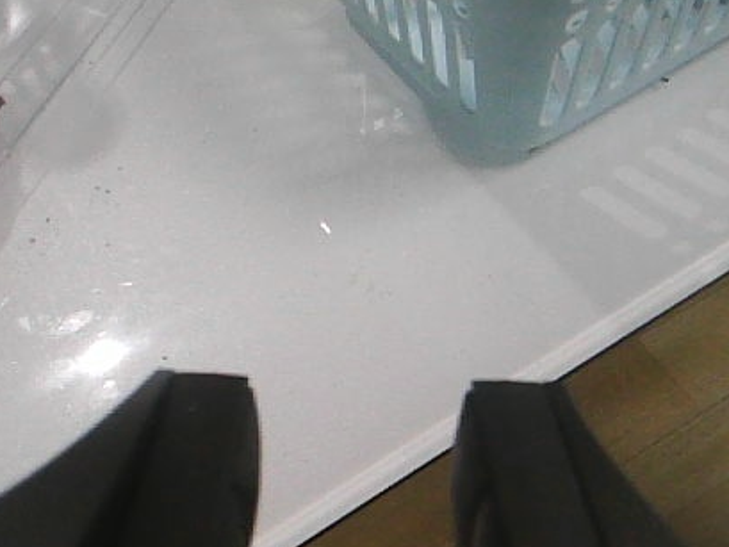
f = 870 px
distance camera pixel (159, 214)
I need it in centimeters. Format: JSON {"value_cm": 40.8}
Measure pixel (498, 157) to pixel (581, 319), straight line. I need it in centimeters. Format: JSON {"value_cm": 9.0}
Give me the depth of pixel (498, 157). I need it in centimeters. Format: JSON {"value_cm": 40.9}
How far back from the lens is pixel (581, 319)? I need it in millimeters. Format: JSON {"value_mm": 366}
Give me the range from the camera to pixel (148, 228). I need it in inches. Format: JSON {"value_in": 15.9}
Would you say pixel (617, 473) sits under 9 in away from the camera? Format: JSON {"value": true}
